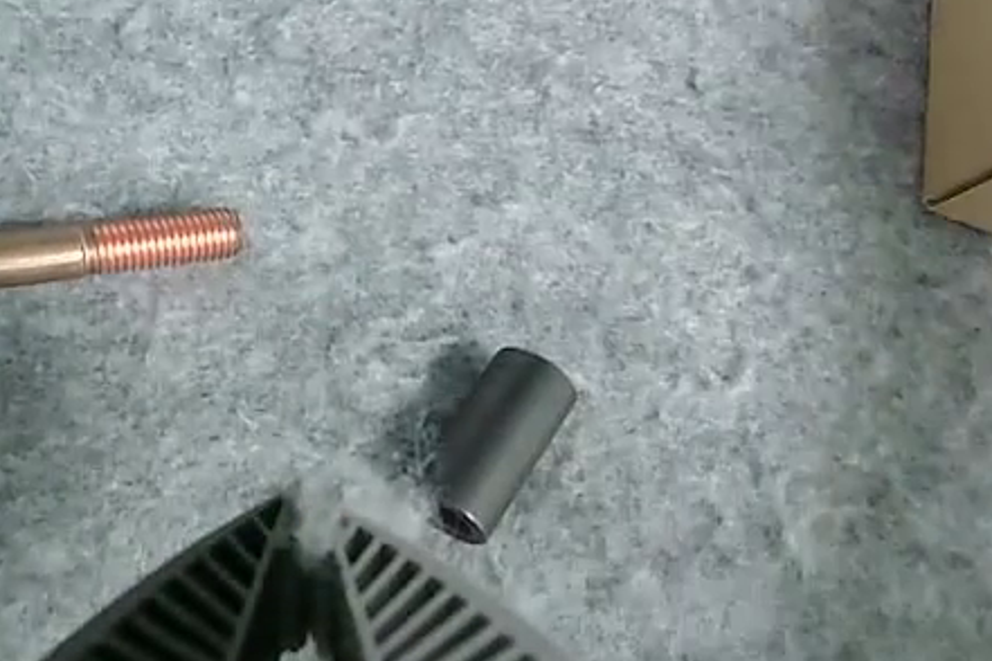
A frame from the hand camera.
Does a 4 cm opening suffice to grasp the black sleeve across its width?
Yes.
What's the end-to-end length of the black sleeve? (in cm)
3.7
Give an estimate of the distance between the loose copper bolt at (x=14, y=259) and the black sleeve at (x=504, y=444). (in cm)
9.1
